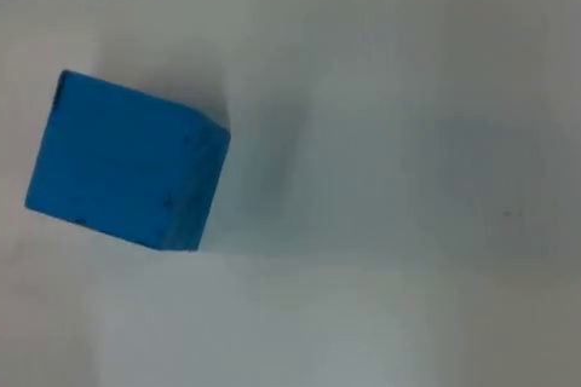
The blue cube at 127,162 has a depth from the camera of 240 mm.
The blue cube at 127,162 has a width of 63 mm.
